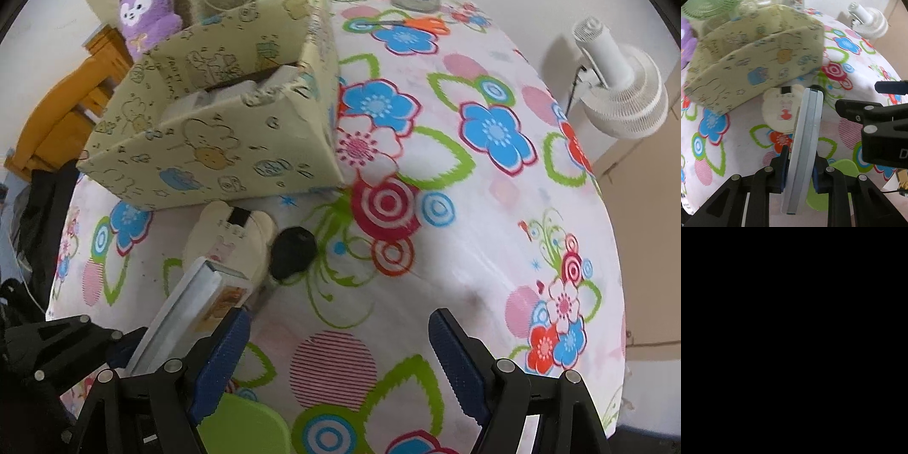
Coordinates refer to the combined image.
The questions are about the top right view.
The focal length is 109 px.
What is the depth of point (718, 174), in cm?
13.6
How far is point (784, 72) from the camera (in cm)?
14.6
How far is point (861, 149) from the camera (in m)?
0.15
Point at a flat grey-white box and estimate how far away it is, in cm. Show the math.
Position in the image: (805, 143)
Edges: (791, 149), (815, 154)
Size in the image = √((815 − 791)² + (154 − 149)²) = 25 px
True size ≈ 1.9 cm
Depth = focal length × true size / size in the image = 109 × 1.9 / 25 = 8.3 cm
